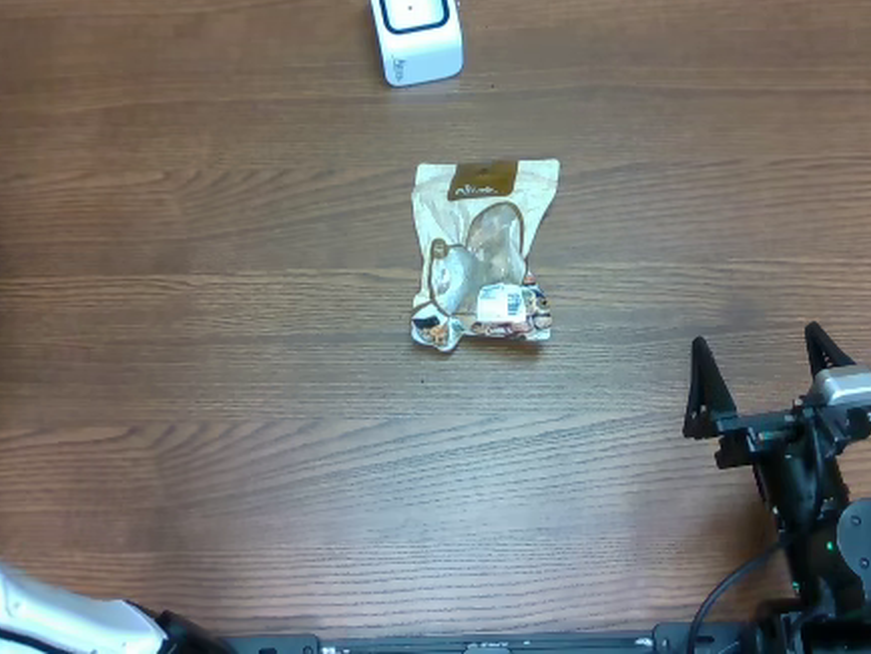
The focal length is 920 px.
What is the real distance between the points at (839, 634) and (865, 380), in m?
0.190
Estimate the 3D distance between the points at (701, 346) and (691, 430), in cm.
6.7
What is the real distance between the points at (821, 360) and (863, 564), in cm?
21.0
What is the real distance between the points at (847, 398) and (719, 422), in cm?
11.7
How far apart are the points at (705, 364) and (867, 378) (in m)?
0.123
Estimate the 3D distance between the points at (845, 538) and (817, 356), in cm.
20.0
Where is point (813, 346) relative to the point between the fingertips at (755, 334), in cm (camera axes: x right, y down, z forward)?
4.9, 1.0, 0.4
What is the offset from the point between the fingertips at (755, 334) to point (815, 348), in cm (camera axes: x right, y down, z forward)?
5.0, 1.2, 0.2
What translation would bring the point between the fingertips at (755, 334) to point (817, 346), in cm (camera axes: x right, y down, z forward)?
5.2, 1.0, 0.2
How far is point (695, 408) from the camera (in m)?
0.740
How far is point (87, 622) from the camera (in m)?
0.608
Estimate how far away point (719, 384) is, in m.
0.706
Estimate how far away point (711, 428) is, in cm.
68.5
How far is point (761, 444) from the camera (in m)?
0.680
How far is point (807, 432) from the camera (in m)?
0.691
